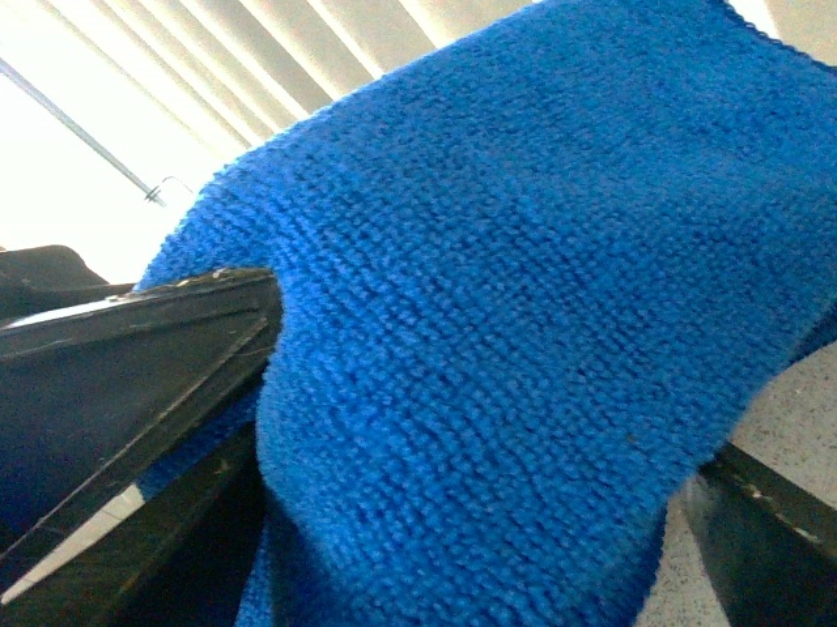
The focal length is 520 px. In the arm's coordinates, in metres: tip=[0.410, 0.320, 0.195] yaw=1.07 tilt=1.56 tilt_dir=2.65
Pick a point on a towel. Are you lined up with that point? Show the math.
Towel: at (547, 247)
Where the gripper would land if it went straight down: (459, 436)
Offset right in the image ~ 0.035 m
Offset up in the image ~ -0.007 m, after correcting for the viewing angle (in raw pixels, the point is above the landing spot)
Image right, in the arm's axes = (cos(yaw), sin(yaw)) = (cos(1.07), sin(1.07)) = (0.480, 0.877)
Image up, in the arm's axes = (-sin(yaw), cos(yaw)) = (-0.877, 0.480)
Move = offset right * image right + offset up * image up = 0.035 * (0.480, 0.877) + (-0.007) * (-0.877, 0.480) = (0.023, 0.027) m
Target = tip + move = (0.410, 0.320) + (0.023, 0.027) = (0.433, 0.347) m
Distance to move = sqrt(0.023**2 + 0.027**2) = 0.035 m
Lined up (within 0.02 m)? 0.035 >= 0.02, so no
